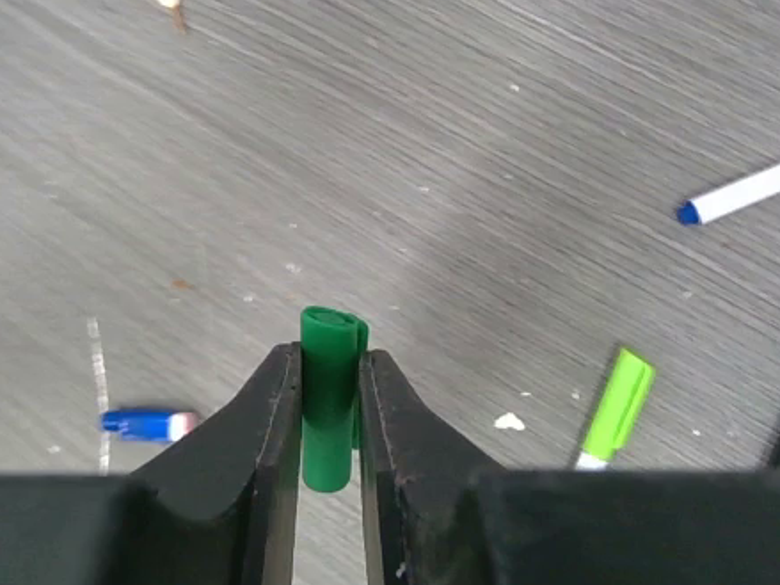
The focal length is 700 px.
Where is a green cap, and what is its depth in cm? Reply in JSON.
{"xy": [331, 400], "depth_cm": 14.0}
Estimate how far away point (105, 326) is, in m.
0.31
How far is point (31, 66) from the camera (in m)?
0.32
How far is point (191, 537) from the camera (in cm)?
4.5
